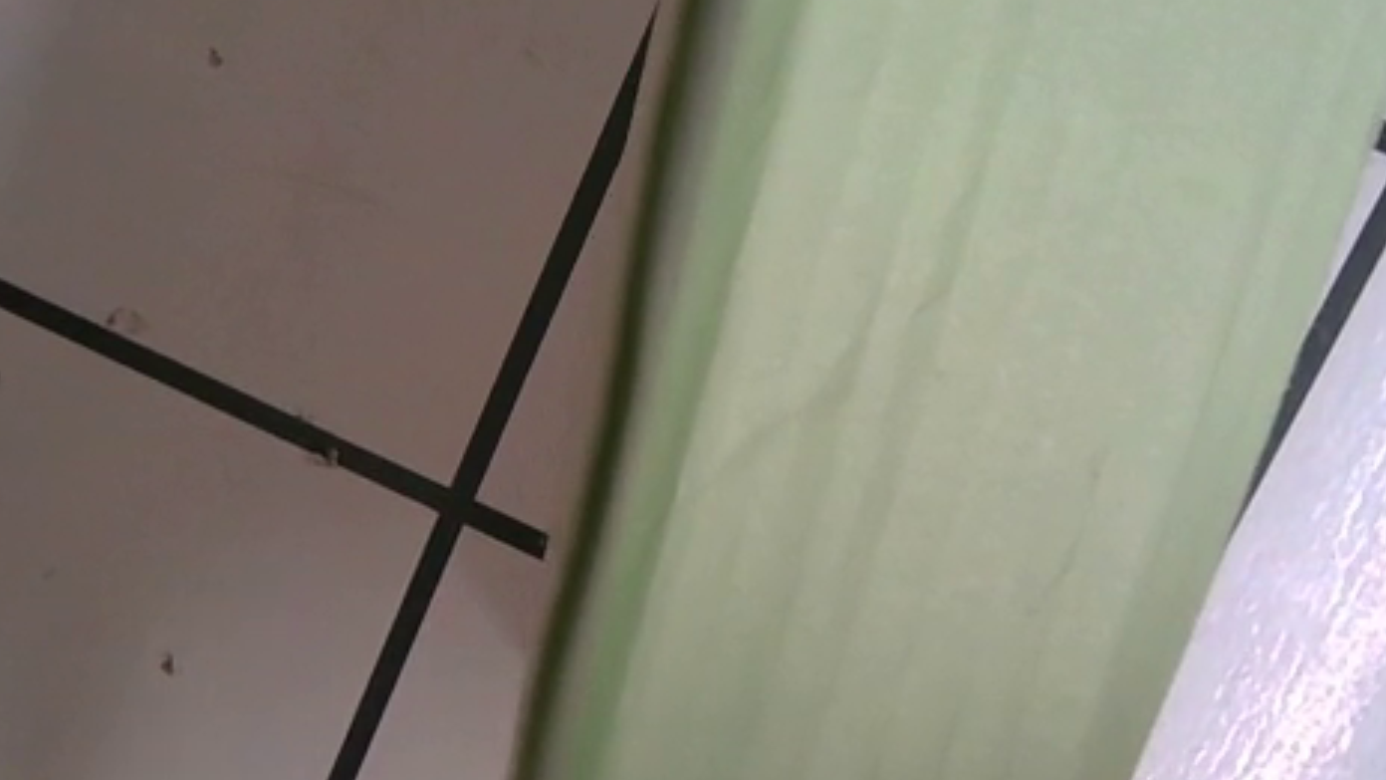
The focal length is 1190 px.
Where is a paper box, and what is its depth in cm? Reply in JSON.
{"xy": [957, 384], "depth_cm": 6.0}
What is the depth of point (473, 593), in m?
0.175
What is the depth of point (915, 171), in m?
0.058
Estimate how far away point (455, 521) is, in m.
0.174
